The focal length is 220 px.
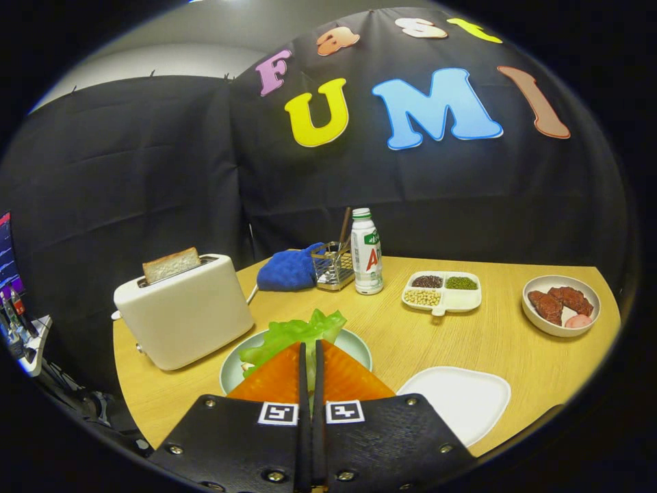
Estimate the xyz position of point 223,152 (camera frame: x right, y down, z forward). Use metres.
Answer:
(-0.580, -0.619, 1.063)

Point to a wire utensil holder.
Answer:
[334, 266]

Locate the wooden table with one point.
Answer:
(484,343)

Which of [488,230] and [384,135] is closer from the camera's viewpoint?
[488,230]

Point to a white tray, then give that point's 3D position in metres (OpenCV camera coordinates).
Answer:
(457, 400), at (0.149, 0.192, 0.157)

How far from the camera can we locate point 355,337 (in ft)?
0.992

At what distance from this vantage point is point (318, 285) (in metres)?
0.557

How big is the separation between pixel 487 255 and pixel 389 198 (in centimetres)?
37.0

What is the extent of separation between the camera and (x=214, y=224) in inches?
42.22

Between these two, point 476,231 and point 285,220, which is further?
point 285,220

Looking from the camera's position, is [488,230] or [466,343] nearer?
[466,343]

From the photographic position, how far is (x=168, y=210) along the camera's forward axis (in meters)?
0.881

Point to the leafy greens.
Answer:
[293, 333]

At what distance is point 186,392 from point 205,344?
0.109 meters

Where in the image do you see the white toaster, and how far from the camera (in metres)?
(185, 311), 0.276 metres

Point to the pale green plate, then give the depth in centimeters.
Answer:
[358, 344], 28.9 centimeters

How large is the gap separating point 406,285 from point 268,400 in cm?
44.6

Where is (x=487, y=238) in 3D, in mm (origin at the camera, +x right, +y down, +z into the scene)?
(458, -31, 527)

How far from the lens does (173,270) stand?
319 millimetres

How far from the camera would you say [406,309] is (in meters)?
0.403

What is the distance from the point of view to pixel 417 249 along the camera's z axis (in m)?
0.675

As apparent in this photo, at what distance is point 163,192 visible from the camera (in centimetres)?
85.2

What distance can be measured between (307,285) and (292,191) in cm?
54.0
